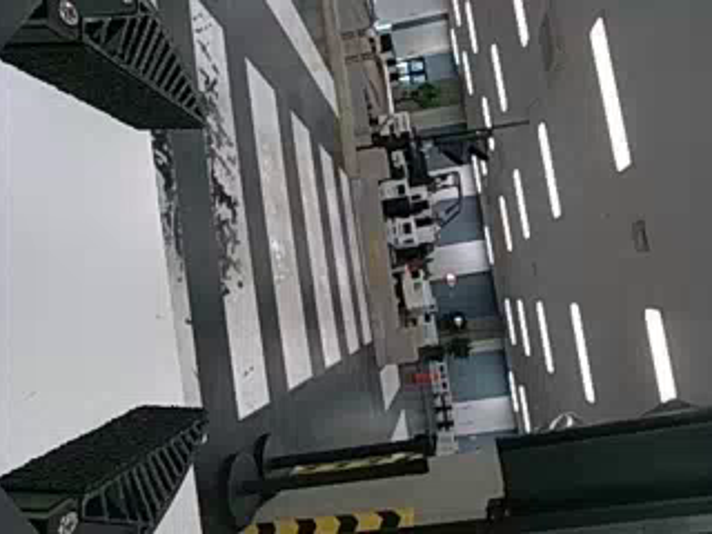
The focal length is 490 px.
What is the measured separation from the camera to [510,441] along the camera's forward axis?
4.713 ft

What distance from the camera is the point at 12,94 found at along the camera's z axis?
436mm

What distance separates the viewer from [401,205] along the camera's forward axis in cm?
934.9

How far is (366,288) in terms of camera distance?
6623 millimetres

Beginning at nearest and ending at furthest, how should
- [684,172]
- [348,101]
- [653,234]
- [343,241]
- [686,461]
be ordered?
[686,461] < [684,172] < [653,234] < [343,241] < [348,101]

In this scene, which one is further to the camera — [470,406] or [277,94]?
[470,406]

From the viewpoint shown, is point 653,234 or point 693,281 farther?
point 653,234

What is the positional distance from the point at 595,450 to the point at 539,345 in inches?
312.00

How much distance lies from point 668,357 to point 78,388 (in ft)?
13.618

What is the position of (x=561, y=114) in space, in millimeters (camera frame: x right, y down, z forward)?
(2368, -1755, 5394)

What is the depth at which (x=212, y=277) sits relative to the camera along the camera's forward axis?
2.378 meters

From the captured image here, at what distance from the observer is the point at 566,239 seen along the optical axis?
19.629 feet

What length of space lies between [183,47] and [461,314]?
11.948m

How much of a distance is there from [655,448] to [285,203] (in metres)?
2.898

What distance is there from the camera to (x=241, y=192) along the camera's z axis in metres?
2.871

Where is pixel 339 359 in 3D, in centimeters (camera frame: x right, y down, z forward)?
(-14.8, 85.8, 451.4)

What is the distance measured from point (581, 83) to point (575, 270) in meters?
2.280

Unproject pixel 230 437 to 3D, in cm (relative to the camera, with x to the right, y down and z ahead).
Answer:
(-58.4, 79.7, 229.7)

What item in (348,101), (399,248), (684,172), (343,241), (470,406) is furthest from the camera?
(470,406)

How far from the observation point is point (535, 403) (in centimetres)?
997.1

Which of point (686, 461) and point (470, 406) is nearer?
point (686, 461)

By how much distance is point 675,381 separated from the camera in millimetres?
3515

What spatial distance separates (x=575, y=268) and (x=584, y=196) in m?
1.100
